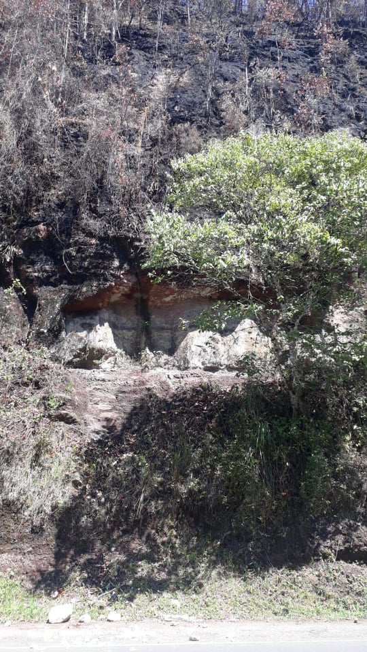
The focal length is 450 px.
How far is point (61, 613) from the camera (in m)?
5.676
